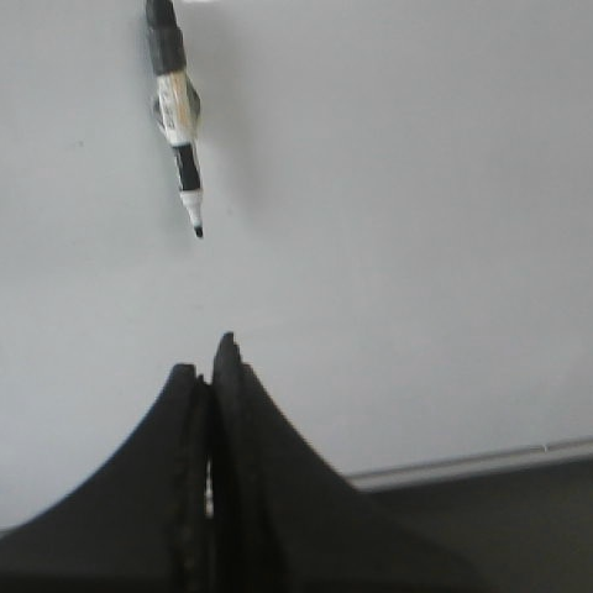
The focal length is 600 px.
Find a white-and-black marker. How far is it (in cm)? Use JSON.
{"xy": [177, 104], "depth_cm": 34.8}
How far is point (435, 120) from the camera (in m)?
0.393
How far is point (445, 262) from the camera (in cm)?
42.9
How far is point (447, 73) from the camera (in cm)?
38.3
